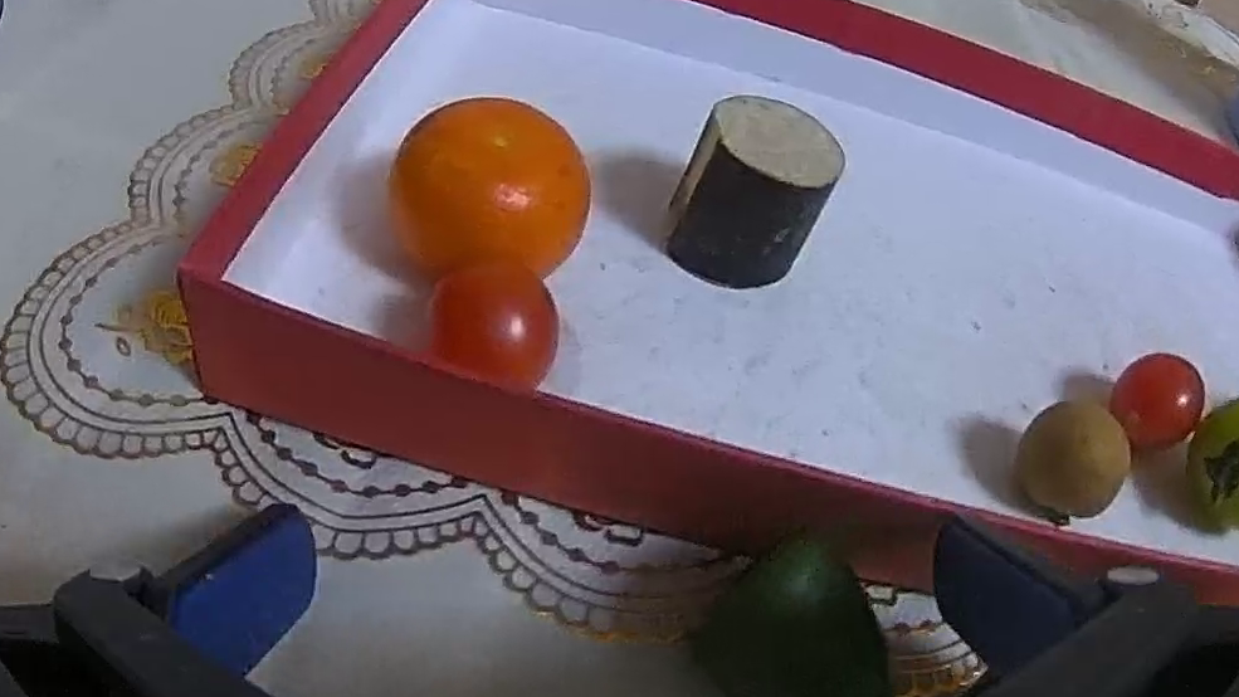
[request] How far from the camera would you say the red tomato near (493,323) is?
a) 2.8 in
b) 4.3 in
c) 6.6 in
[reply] c
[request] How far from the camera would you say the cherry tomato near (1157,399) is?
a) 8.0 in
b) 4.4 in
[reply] a
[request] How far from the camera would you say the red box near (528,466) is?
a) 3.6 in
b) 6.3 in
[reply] b
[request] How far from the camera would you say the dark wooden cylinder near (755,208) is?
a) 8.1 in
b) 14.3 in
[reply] a
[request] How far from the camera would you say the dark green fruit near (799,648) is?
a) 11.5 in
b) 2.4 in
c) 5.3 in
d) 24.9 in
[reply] c
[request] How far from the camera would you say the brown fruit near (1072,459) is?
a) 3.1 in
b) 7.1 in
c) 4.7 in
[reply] b
